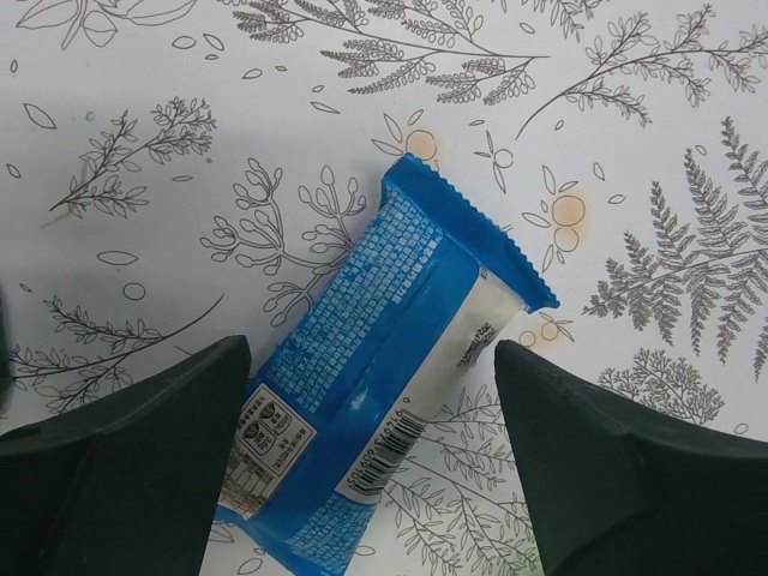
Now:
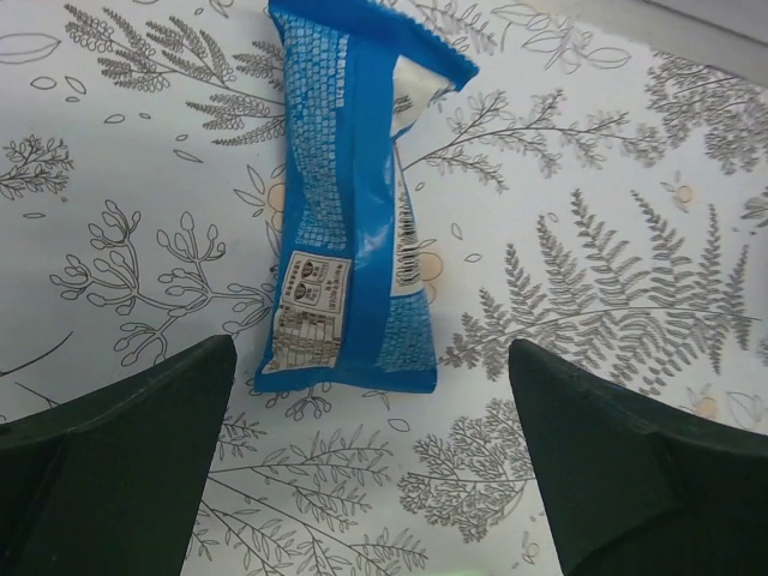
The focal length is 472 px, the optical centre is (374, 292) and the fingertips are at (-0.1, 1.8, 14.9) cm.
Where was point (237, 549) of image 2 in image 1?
[388, 507]
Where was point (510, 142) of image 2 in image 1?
[654, 69]
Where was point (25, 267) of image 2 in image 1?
[177, 230]
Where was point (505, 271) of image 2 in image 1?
[651, 212]
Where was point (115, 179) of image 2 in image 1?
[256, 136]
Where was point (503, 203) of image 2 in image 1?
[647, 137]
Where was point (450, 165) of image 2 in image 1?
[590, 99]
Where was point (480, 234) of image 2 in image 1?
[623, 173]
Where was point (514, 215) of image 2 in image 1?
[659, 150]
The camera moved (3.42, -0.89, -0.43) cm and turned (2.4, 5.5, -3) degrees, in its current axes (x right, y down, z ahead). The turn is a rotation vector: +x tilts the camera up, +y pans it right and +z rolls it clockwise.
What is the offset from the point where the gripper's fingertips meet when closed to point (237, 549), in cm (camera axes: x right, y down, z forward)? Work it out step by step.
In image 1: (388, 507)
Lens distortion: small
With the camera's turn undone = (388, 507) rotated by (-2.4, -5.5, 3) degrees = (330, 531)
Shift in x = 330 - 237 = 93 px
Pixels from centre = 330 - 374 = -44 px
Depth = (focal length * move right - pixels from centre * move ahead) / shift = (472 * 3.42 - (-44) * (-0.43)) / 93 = (1614.24 - 18.92) / 93 = 1595.32 / 93 = 17.2 cm
Right of the camera: about -5.1 cm
Down from the camera: about 9.5 cm
From the fingertips = (right, down, depth) - fingertips = (-5.1, 9.5, 17.2) - (-0.1, 1.8, 14.9) = (-5.0, 7.7, 2.3) cm
Between the fingers? no
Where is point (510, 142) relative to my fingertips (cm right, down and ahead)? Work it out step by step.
In image 1: (654, 69)
Lens distortion: small
With the camera's turn undone = (654, 69) rotated by (-2.4, -5.5, 3) degrees = (602, 116)
Shift in x = 602 - 510 = 92 px
Pixels from centre = 602 - 374 = 228 px
Depth = (focal length * move right - pixels from centre * move ahead) / shift = (472 * 3.42 - 228 * (-0.43)) / 92 = (1614.24 - (-98.04)) / 92 = 1712.28 / 92 = 18.6 cm
Right of the camera = (x - centre x) * depth / focal length = (510 - 374) * 18.6 / 472 = 5.4 cm
Down from the camera = (y - centre y) * depth / focal length = (142 - 292) * 18.6 / 472 = -5.9 cm
From the fingertips = (right, down, depth) - fingertips = (5.4, -5.9, 18.6) - (-0.1, 1.8, 14.9) = (5.5, -7.7, 3.7) cm
Between the fingers? no
